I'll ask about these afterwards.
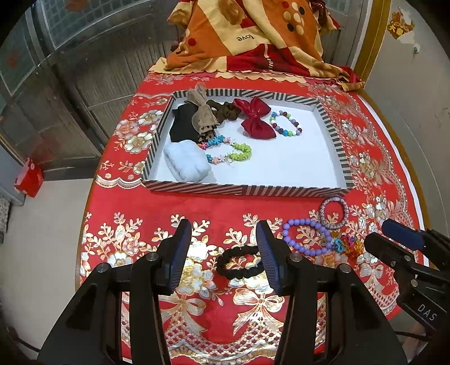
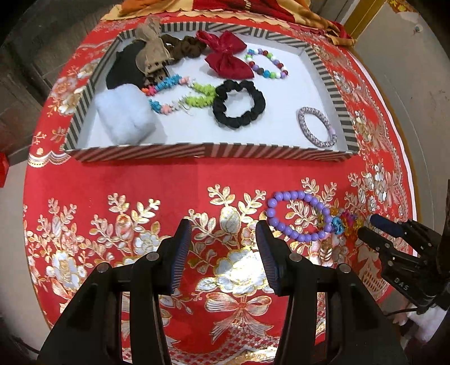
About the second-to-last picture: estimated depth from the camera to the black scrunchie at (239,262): 21 centimeters
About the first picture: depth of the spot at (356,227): 22 centimeters
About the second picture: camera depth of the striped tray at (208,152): 15 centimeters
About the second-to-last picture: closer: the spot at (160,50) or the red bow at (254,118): the red bow at (254,118)
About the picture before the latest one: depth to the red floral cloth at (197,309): 18 centimeters
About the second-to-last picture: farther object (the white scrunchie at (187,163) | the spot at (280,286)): the white scrunchie at (187,163)
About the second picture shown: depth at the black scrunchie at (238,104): 19 centimeters
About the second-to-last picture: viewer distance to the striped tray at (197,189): 24 centimeters
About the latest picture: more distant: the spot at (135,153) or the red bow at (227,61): the red bow at (227,61)
